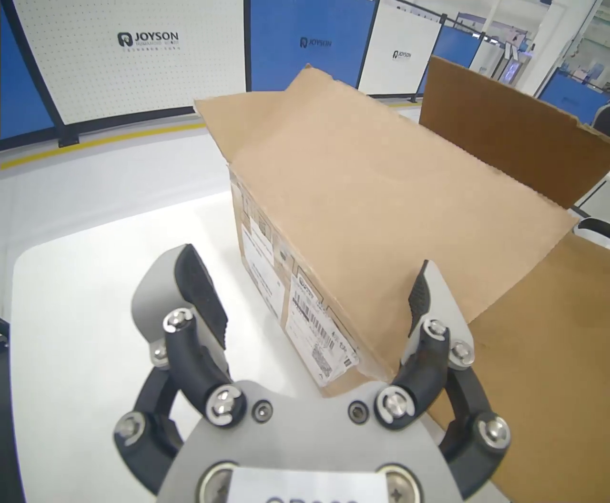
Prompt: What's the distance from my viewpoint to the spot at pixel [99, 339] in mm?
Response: 251 mm

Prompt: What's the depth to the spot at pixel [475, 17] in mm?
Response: 3429 mm

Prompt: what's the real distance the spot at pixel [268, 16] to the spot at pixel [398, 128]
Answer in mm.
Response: 2423 mm

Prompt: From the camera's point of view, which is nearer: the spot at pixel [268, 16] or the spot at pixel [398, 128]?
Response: the spot at pixel [398, 128]

